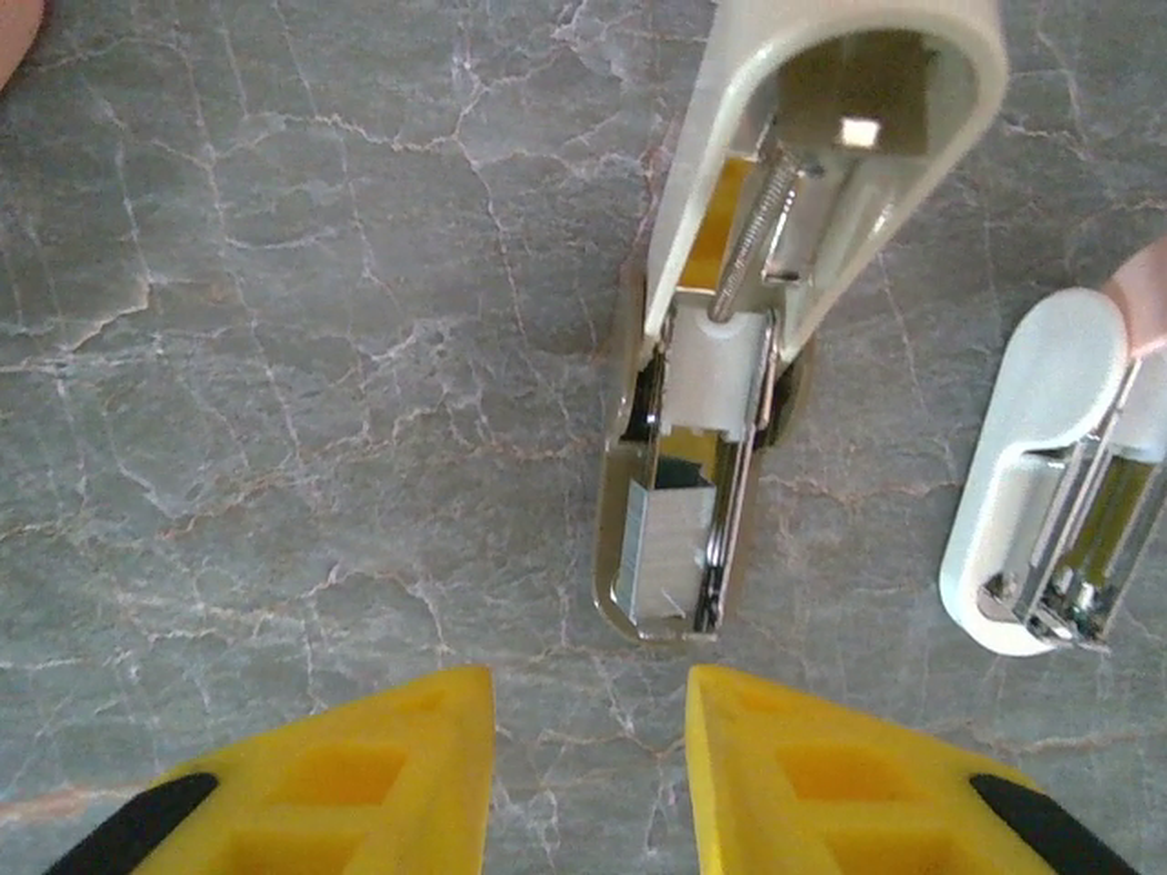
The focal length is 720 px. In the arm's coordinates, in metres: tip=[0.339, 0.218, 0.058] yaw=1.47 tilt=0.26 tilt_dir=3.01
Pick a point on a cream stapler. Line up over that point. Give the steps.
Cream stapler: pixel (1063, 496)
Going straight down, the gripper lands at: (591, 577)
Error right in the image: about 0.078 m
Error up in the image: about 0.019 m
Image right, in the arm's axes = (cos(yaw), sin(yaw)) = (cos(1.47), sin(1.47)) = (0.101, 0.995)
Image up, in the arm's axes = (-sin(yaw), cos(yaw)) = (-0.995, 0.101)
Move = error right * image right + error up * image up = 0.078 * (0.101, 0.995) + 0.019 * (-0.995, 0.101) = (-0.011, 0.080) m
Target = tip + move = (0.339, 0.218) + (-0.011, 0.080) = (0.328, 0.298) m
Distance to move = sqrt((-0.011)^2 + 0.080^2) = 0.081 m
Lined up before the move (within 0.02 m)? 0.081 >= 0.02, so no
